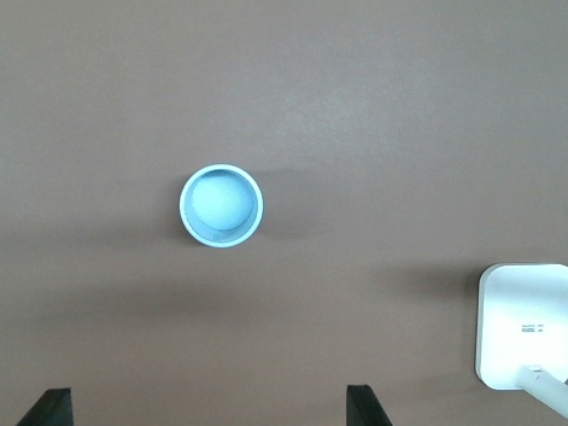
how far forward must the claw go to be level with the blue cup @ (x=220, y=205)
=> ~439 mm.
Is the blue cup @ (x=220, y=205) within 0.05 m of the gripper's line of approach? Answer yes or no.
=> Yes.
